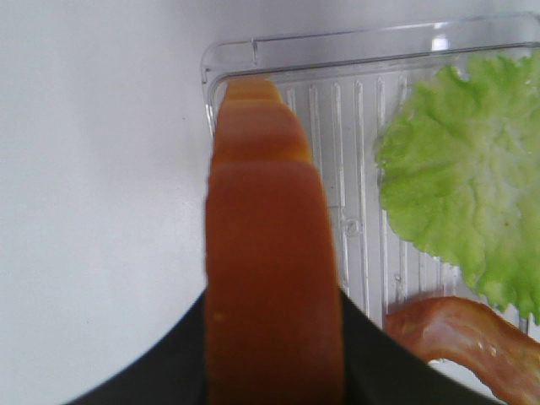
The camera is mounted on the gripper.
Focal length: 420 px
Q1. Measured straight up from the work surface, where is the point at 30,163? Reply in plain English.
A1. Measured up from the work surface, the point at 30,163 is at 0.0 centimeters.

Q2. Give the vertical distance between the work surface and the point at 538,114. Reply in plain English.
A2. The point at 538,114 is 4.9 centimeters above the work surface.

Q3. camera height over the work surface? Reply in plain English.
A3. The lens's height over the work surface is 20.5 centimeters.

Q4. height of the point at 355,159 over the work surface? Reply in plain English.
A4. The point at 355,159 is 0.0 centimeters above the work surface.

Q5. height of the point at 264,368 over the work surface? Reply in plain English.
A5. Relative to the work surface, the height of the point at 264,368 is 15.4 centimeters.

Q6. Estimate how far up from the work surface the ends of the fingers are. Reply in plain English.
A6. To bring its tips level with the work surface, the hand must descend 9.8 centimeters.

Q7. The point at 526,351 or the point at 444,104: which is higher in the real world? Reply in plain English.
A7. The one that's higher is the point at 526,351.

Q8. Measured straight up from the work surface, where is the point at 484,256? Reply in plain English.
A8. The point at 484,256 is 2.8 centimeters above the work surface.

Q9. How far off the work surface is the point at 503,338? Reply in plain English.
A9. Measured up from the work surface, the point at 503,338 is at 3.9 centimeters.

